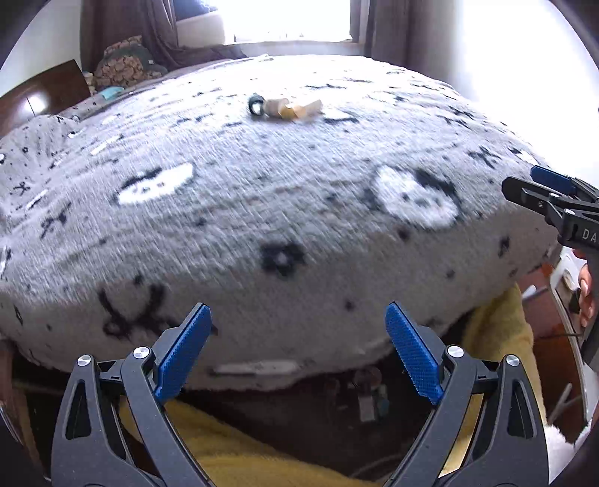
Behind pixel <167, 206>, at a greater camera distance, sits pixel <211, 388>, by 6.8 cm.
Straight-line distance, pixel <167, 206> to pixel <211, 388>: 23.1 cm.
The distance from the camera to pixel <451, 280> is 17.9 cm.
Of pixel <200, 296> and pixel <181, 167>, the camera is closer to pixel <200, 296>.
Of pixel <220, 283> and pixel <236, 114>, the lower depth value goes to pixel <220, 283>.
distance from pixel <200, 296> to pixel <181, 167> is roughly 14.4 cm
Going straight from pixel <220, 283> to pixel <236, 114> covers 28.6 cm.
